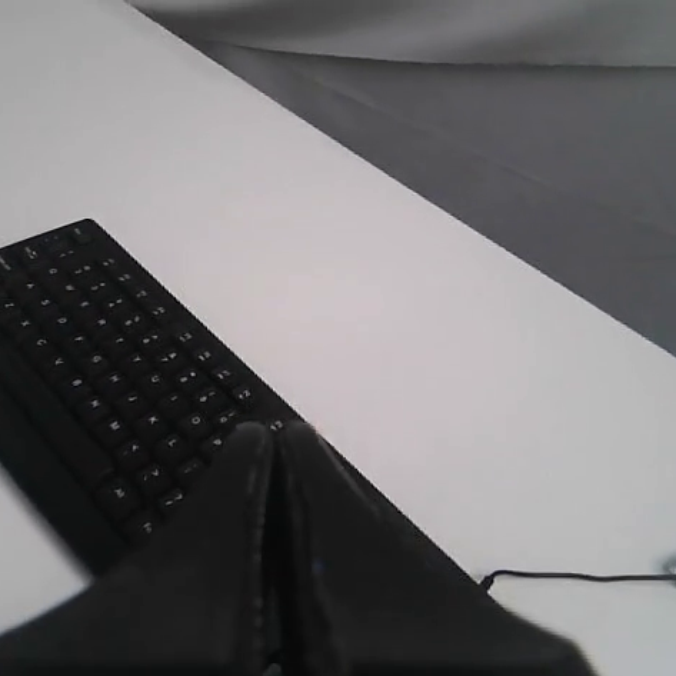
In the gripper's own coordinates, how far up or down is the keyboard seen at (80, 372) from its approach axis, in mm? 103 millimeters down
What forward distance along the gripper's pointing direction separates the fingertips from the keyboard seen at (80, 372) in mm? Approx. 277 millimeters
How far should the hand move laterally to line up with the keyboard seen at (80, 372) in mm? 106 millimeters left
